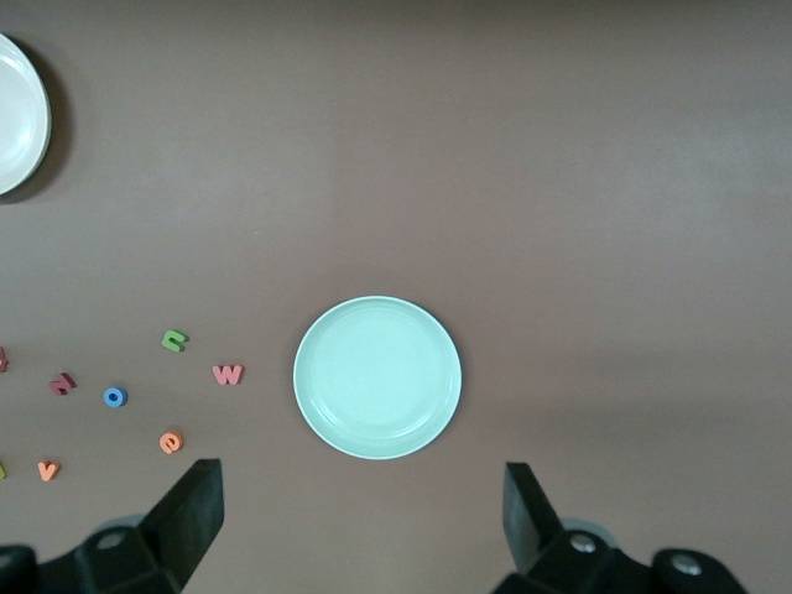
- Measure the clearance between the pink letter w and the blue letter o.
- 117 millimeters
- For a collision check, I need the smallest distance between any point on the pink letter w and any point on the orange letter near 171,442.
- 89 millimeters
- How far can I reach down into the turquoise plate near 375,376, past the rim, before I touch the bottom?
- 18 millimeters
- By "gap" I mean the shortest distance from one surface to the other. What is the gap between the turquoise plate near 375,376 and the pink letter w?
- 71 millimeters
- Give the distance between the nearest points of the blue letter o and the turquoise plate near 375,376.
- 223 millimeters
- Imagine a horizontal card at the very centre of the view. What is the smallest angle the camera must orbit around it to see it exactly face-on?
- 7°
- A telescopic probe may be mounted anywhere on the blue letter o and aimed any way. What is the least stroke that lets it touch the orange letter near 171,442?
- 64 millimeters
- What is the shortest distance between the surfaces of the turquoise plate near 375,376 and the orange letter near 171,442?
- 167 millimeters
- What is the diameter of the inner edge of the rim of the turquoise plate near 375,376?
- 186 millimeters
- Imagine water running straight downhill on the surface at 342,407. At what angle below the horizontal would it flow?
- 3°
